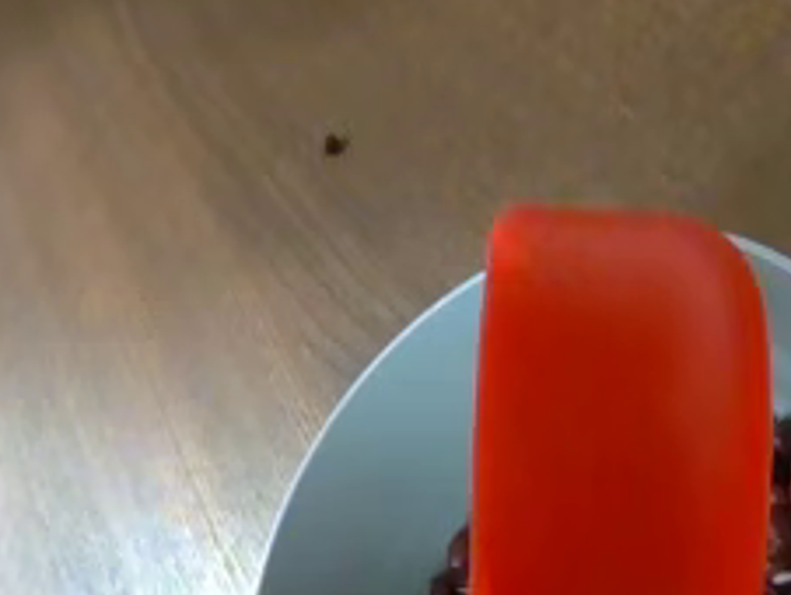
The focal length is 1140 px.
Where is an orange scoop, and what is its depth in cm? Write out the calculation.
Pixel: (621, 453)
Endpoints: (471, 527), (761, 547)
Span in pixels = √((761 − 471)² + (547 − 527)²) = 291 px
Real span ≈ 2.5 cm
Depth = focal length × real span / span in pixels = 1140 × 2.5 / 291 = 9.8 cm
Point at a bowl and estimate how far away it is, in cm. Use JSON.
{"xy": [379, 488], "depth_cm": 20.9}
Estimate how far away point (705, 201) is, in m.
0.28
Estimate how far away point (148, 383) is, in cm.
41.7
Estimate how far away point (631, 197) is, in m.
0.30
